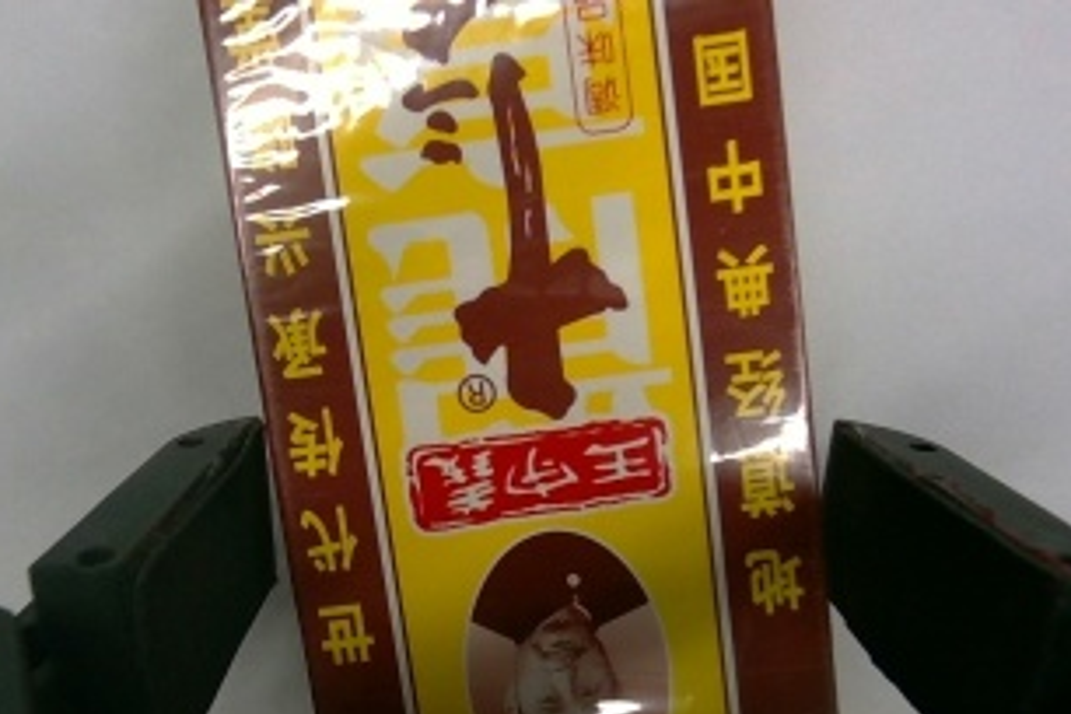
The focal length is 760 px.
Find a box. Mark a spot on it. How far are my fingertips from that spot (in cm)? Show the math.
Where the fingertips would meet: pixel (537, 470), depth ≈ 11.4 cm
Box: pixel (505, 162), depth ≈ 7.8 cm
Ahead = object depth − fingertip depth = 7.8 − 11.4 = -3.6 cm
Right of the fingertips ≈ -0.6 cm
Down from the fingertips ≈ -3.4 cm
Straight-line distance = √(ahead² + right² + down²) = √((-3.6)² + (-0.6)² + (-3.4)²) = 5.0 cm
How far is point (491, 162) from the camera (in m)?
0.078
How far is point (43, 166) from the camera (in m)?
0.106
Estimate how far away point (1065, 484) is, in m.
0.107
